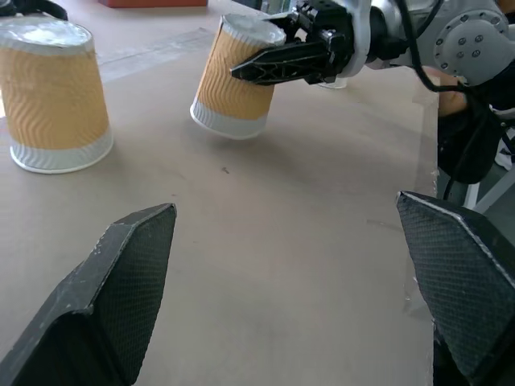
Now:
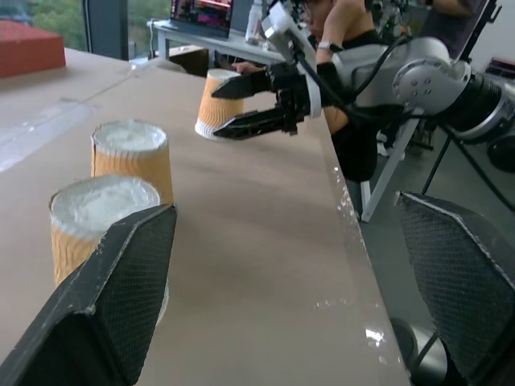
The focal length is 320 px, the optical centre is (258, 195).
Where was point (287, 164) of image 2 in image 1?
[382, 118]
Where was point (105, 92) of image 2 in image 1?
hidden
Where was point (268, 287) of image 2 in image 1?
[329, 195]
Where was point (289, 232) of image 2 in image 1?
[363, 166]
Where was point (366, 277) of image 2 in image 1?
hidden
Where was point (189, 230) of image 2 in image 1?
[276, 139]
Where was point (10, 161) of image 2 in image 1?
[155, 62]
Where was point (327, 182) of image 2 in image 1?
[418, 142]
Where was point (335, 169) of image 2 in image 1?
[431, 135]
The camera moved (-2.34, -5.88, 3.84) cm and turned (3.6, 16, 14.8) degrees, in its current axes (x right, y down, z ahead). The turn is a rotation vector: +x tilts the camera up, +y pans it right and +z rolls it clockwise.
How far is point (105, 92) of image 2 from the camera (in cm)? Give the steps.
Same point in image 1: hidden, so can't triangulate
Estimated depth ≈ 51.4 cm
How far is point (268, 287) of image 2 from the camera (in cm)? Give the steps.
Same point in image 1: (329, 195)
Lens distortion: small
Without the rotation = (329, 195) rotated by (-3.6, -16, -14.8) degrees = (240, 208)
Disparity in y = 208 − 287 = -79 px
Pixels from centre = 208 − 195 = 13 px
Depth = (focal length × move down − pixels from centre × move ahead) / disparity = (320 × (-5.88) − 13 × 3.84) / (-79) = (-1881.6 − 49.92) / (-79) = -1931.52 / (-79) = 24.4 cm
